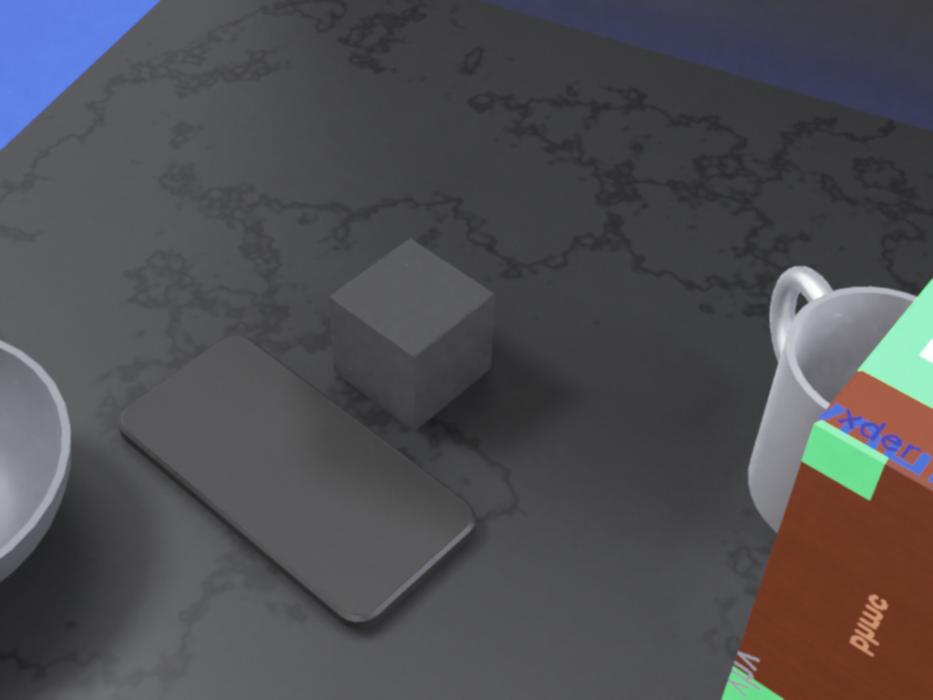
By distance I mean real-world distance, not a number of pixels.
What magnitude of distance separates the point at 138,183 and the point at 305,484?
206 millimetres

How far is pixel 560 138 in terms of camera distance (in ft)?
2.328

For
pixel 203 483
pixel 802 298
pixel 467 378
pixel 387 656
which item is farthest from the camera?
pixel 802 298

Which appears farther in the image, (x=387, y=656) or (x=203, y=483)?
(x=203, y=483)

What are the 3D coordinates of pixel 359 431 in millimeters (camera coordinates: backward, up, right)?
(-570, -33, -43)

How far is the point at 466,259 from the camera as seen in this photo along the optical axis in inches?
25.58

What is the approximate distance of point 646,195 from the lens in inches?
26.87

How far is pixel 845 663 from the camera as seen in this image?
0.888 feet

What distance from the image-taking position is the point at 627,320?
62.7cm

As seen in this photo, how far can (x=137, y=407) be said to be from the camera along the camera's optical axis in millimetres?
575

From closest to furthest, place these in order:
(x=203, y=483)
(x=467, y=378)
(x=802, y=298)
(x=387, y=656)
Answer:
(x=387, y=656), (x=203, y=483), (x=467, y=378), (x=802, y=298)

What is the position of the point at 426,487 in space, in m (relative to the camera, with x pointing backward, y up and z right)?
(-0.552, -0.054, -0.016)

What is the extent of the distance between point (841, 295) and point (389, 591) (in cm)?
20.2

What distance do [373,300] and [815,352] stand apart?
17.5cm

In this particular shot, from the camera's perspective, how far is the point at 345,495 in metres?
0.549

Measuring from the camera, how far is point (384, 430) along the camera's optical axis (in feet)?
1.907

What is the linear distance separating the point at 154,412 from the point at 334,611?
12.0cm

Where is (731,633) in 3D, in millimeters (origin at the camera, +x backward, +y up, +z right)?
(-522, -105, 98)

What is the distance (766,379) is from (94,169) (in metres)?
0.334

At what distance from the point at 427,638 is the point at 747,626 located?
248 mm

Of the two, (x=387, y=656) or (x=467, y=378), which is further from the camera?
(x=467, y=378)

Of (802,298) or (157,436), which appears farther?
(802,298)

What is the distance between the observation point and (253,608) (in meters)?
0.523
